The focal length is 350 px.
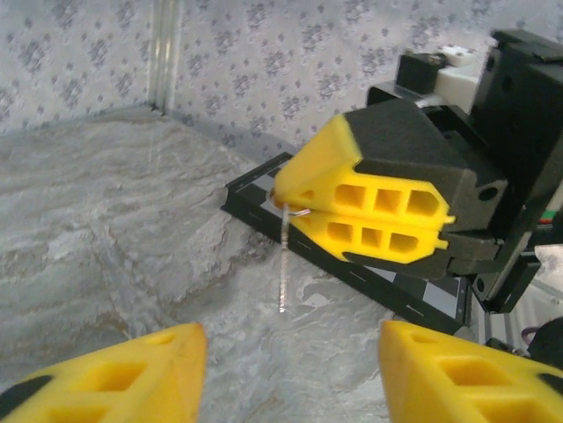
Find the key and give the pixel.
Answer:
(283, 259)

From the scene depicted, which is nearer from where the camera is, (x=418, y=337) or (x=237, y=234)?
(x=418, y=337)

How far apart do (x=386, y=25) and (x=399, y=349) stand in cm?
58.1

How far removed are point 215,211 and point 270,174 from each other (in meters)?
0.108

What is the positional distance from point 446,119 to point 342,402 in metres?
0.282

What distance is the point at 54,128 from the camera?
1.838 ft

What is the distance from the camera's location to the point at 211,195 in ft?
1.749

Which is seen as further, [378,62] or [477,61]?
[378,62]

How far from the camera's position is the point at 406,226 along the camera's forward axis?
0.401 feet

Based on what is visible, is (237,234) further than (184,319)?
Yes

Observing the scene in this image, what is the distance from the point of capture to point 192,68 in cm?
72.9

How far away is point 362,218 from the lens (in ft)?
0.415

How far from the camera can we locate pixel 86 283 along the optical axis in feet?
1.148

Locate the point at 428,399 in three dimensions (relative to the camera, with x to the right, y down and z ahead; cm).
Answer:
(2.7, 3.6, 6.5)

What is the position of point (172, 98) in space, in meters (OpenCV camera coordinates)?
(-0.257, -0.258, 0.781)

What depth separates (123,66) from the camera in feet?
2.206

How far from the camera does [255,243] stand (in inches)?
18.53

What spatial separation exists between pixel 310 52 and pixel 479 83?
0.528 m
